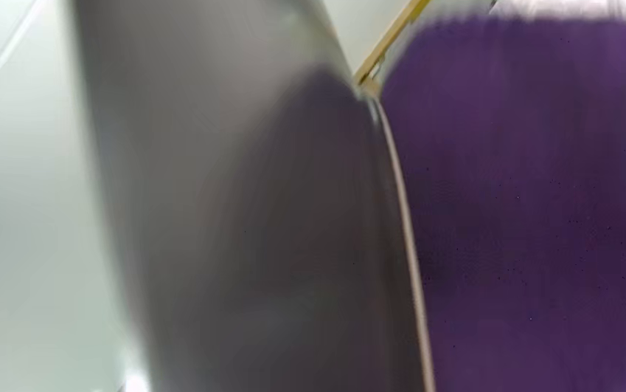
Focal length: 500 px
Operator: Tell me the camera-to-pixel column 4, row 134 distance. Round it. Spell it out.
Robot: one hundred fifty-nine centimetres
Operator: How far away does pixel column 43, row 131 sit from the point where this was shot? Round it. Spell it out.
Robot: one hundred sixty-six centimetres
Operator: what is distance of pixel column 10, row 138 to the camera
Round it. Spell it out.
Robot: one hundred sixty centimetres
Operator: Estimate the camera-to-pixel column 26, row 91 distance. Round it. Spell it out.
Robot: one hundred fifty-six centimetres
